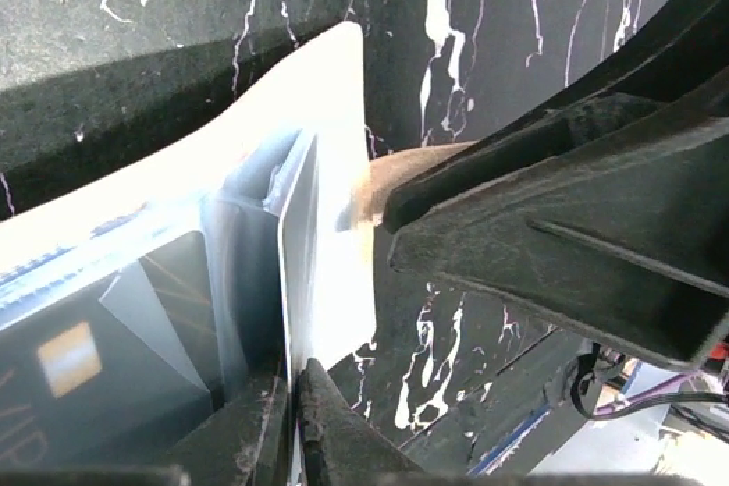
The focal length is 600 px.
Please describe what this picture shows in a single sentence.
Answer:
Dark gripper fingers are close around a clear plastic sleeve with a dark card in it and a white sheet behind it, over a black surface with white veins, with some cables at the lower right.
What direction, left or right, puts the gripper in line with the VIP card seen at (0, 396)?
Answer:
left
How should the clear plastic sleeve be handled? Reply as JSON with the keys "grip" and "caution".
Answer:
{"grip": "pinch gently by an edge", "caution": "avoid bending or creasing it"}
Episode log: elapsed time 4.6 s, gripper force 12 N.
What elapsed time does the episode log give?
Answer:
4.6 s
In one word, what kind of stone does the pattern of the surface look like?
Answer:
Marble
